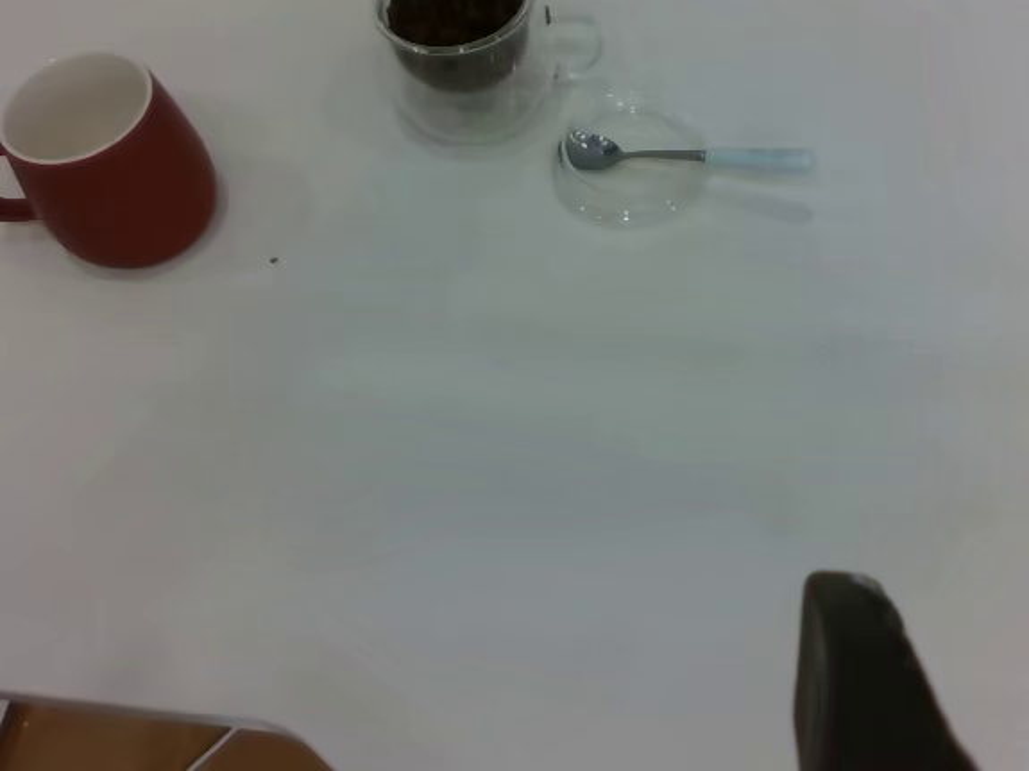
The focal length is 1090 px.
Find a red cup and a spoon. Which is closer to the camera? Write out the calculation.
Red cup: pixel (110, 161), depth ≈ 53.0 cm
Spoon: pixel (591, 152), depth ≈ 60.8 cm
Depths: 53.0 < 60.8
Closer to the camera: red cup
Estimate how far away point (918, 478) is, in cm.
49.8
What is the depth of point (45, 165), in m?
0.519
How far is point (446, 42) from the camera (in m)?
0.580
